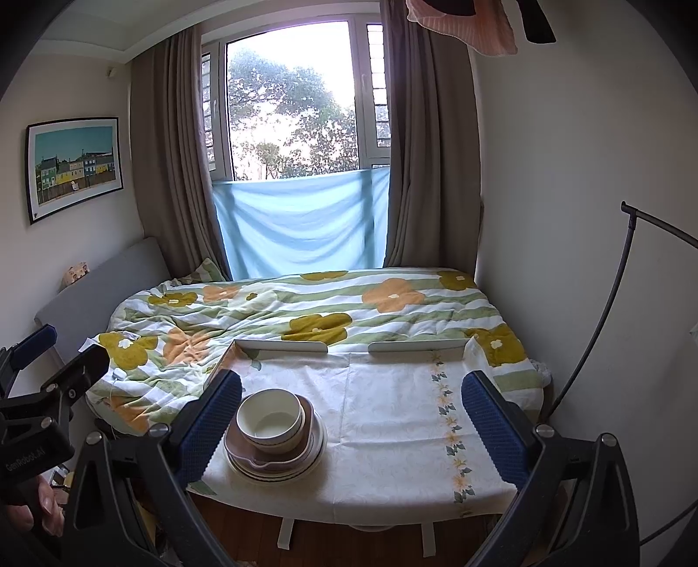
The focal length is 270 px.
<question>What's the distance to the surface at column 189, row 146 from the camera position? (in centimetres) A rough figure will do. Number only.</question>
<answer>124</answer>
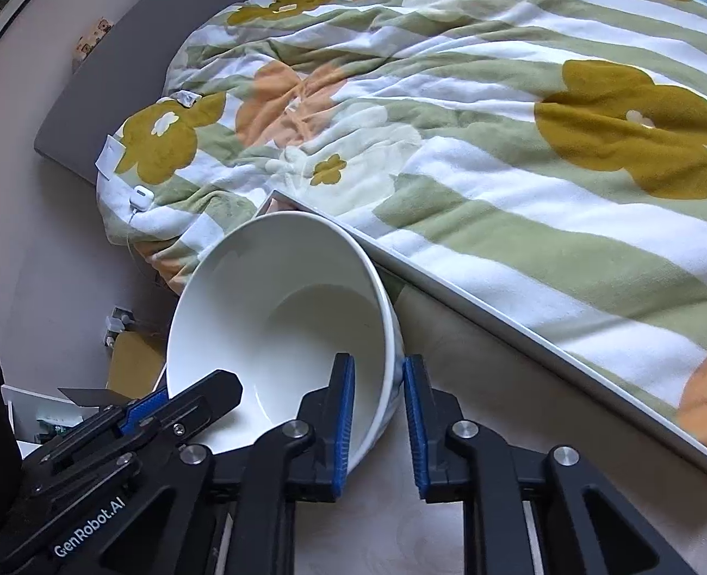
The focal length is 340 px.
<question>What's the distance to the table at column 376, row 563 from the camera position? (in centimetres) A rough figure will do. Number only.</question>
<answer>12</answer>
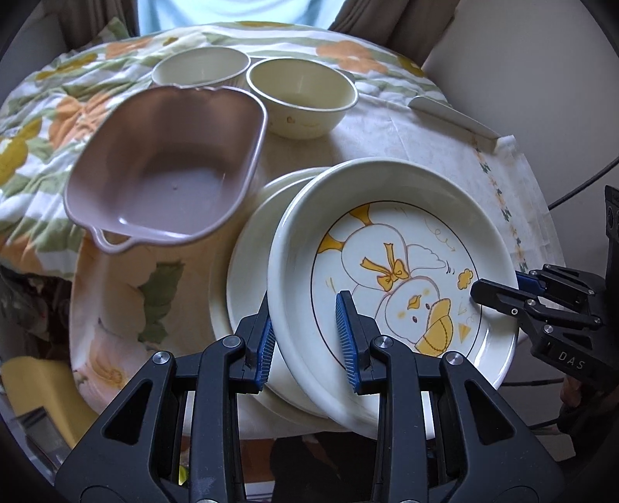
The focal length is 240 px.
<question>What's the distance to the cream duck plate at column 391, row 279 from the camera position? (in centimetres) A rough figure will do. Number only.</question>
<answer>14</answer>
